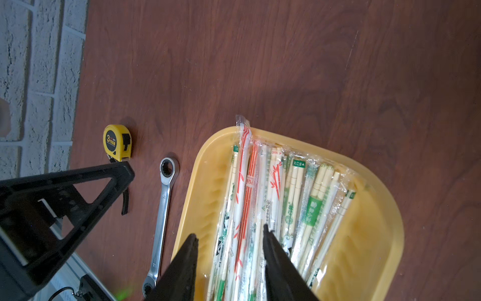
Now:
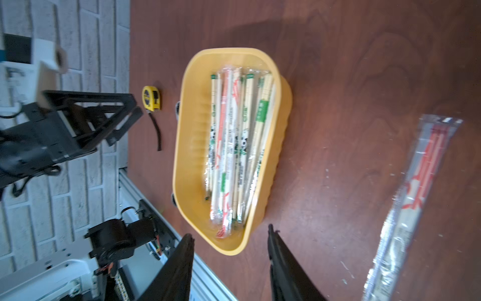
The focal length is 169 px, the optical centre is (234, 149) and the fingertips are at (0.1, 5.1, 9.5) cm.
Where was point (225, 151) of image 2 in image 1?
[252, 258]
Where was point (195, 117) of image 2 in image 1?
[205, 199]
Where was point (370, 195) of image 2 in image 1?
out of view
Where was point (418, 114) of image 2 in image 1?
out of view
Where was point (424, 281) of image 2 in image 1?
out of view
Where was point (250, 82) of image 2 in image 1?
[298, 171]
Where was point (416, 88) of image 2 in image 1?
out of view
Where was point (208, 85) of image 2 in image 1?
[226, 156]
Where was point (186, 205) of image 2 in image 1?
out of view
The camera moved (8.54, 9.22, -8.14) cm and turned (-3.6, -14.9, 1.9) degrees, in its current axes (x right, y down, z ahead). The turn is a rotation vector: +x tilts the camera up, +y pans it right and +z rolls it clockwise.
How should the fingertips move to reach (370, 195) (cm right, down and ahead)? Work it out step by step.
Match in image 1: out of view, so can't triangulate
Depth ≈ 17.1 cm
Right of the camera ≈ 13.9 cm
Down from the camera ≈ 4.4 cm
From the fingertips = (right, down, depth) − fingertips = (13.9, 4.4, 17.1) − (0.1, 5.1, 9.5) = (13.8, -0.7, 7.6) cm
Would the fingertips close on that exact spot? no
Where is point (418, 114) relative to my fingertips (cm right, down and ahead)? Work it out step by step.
Match in image 1: out of view, so can't triangulate
Depth ≈ 14.6 cm
Right of the camera ≈ 16.0 cm
Down from the camera ≈ -2.8 cm
From the fingertips = (right, down, depth) − fingertips = (16.0, -2.8, 14.6) − (0.1, 5.1, 9.5) = (15.9, -7.9, 5.1) cm
Would the fingertips close on that exact spot? no
